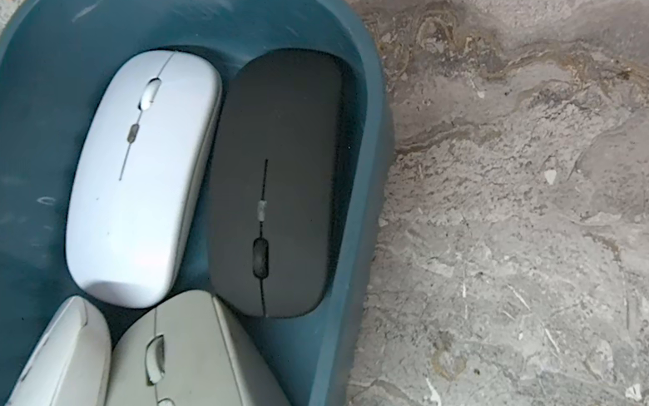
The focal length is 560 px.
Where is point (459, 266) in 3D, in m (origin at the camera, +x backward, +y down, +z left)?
(-0.240, 0.026, -0.060)

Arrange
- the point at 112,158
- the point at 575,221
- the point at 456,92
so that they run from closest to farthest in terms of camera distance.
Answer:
the point at 575,221 → the point at 456,92 → the point at 112,158

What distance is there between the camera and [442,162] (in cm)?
24.8

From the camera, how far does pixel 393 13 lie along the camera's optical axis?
10.40 inches

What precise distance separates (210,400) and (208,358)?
1.5cm

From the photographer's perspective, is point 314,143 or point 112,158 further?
point 112,158

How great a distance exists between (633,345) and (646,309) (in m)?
0.014

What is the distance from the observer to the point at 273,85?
0.252m

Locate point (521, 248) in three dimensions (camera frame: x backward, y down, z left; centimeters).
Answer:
(-23.1, 1.8, -8.5)

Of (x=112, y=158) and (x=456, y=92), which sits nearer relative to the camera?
(x=456, y=92)

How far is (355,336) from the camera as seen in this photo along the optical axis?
9.60 inches

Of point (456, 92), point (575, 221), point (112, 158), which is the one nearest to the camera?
point (575, 221)

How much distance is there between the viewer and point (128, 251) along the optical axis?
0.271m

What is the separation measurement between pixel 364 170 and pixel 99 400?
0.464 ft

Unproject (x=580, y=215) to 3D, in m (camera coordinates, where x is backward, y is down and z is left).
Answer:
(-0.223, 0.005, -0.109)

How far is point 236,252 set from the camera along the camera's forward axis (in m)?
0.251

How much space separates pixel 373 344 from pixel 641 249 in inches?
4.77

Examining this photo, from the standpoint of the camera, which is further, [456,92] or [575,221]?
[456,92]

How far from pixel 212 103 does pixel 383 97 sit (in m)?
0.106

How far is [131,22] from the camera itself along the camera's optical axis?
0.271 meters

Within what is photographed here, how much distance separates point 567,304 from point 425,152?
87 millimetres

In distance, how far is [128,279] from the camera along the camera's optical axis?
0.274m

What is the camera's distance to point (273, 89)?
252 millimetres
